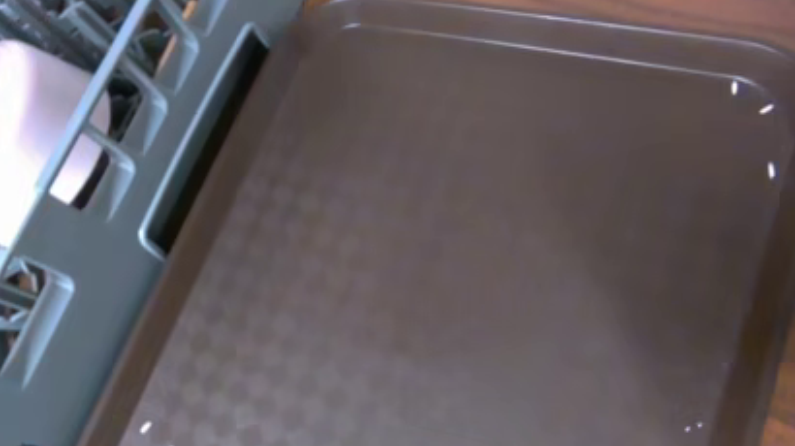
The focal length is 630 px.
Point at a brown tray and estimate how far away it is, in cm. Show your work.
Location: (466, 318)
Edges: (152, 299), (772, 376)
Span in pixels = √((772 − 152)² + (376 − 299)²) = 625 px
Physical span ≈ 30.9 cm
Depth = focal length × physical span / span in pixels = 630 × 30.9 / 625 = 31.1 cm
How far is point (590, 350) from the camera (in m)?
0.286
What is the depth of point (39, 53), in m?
0.337
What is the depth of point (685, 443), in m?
0.262
